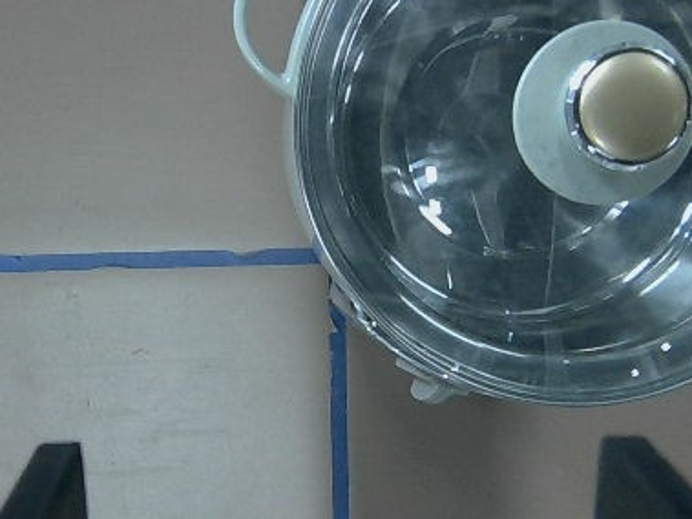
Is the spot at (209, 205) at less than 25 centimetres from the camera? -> no
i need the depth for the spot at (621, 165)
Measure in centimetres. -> Around 31 centimetres.
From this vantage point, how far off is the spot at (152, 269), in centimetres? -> I'd estimate 49 centimetres.
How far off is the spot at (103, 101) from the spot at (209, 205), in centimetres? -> ~9 centimetres
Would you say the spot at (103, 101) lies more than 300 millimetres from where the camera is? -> yes
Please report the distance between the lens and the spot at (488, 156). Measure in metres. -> Somewhere near 0.45 metres.
